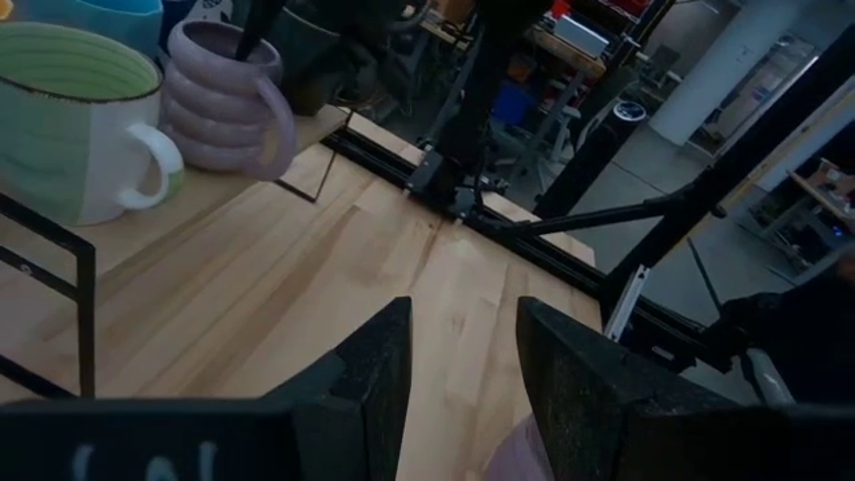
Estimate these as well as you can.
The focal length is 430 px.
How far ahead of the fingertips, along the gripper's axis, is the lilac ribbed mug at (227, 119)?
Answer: Measured along the approach axis, the fingertips are short of the lilac ribbed mug at (227, 119) by 0.259 metres.
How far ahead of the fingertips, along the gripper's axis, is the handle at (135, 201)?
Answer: Measured along the approach axis, the fingertips are short of the handle at (135, 201) by 0.173 metres.
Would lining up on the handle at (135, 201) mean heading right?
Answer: Nope.
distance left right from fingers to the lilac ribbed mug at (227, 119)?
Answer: The left-right offset of the lilac ribbed mug at (227, 119) with respect to the end effector is 0.172 metres to the left.
